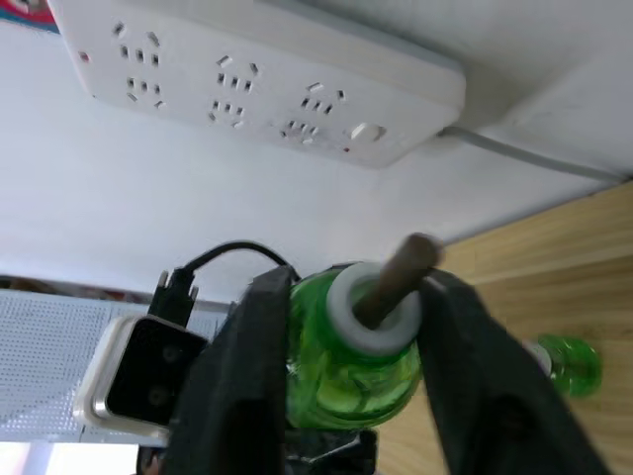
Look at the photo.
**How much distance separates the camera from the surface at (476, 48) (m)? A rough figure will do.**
0.19 m or so.

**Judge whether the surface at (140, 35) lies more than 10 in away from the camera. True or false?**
false

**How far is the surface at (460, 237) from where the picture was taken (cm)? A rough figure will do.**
Somewhere near 46 cm.

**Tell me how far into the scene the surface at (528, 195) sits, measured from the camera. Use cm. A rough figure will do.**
I'd estimate 34 cm.

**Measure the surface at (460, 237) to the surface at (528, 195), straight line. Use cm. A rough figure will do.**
approx 13 cm

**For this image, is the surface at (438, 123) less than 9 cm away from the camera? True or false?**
false

